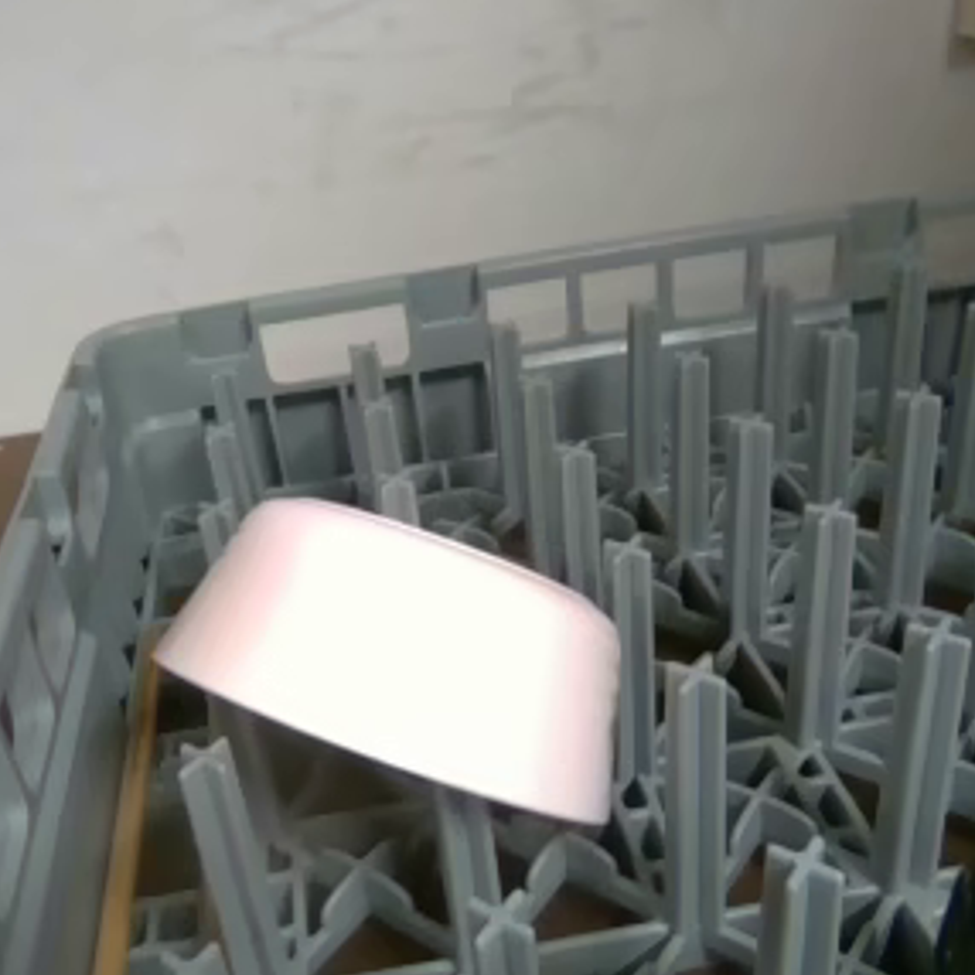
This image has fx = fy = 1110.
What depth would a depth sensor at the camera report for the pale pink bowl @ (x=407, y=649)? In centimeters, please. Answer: 23.5 centimetres.
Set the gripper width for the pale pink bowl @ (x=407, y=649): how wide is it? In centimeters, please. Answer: Best guess: 5.1 centimetres.
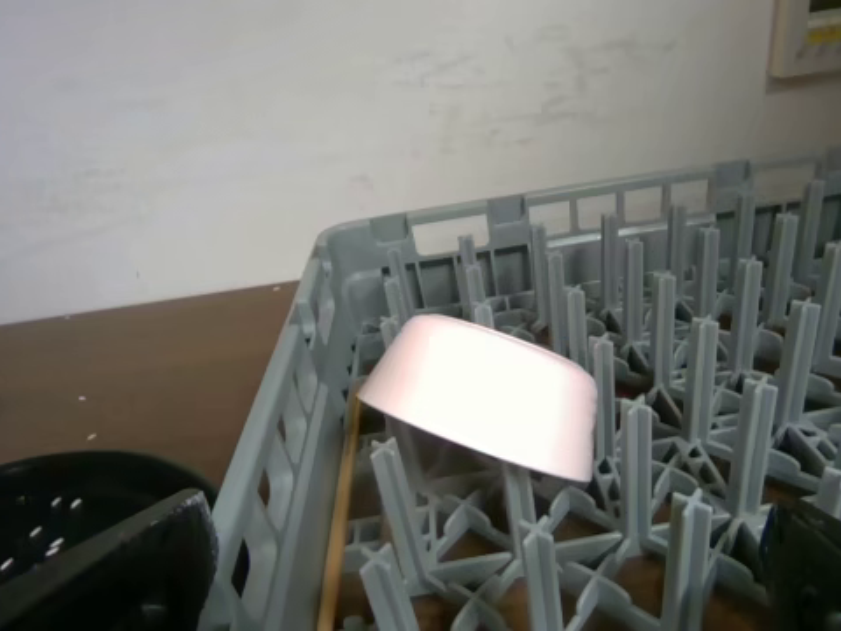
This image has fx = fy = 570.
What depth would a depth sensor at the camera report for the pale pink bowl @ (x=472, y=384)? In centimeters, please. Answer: 23.6 centimetres.
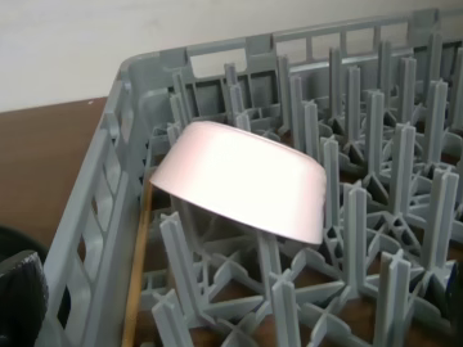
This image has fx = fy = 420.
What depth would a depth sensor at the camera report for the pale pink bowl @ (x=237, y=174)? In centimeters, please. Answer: 23.5 centimetres.
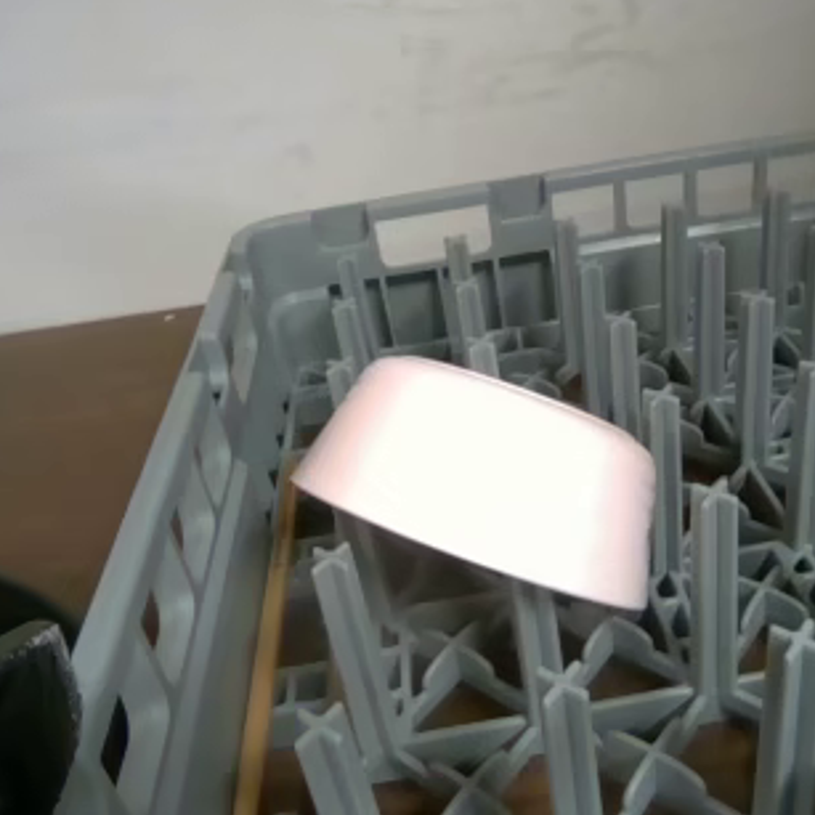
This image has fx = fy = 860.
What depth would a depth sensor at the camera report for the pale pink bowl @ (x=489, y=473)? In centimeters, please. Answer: 23.5 centimetres.
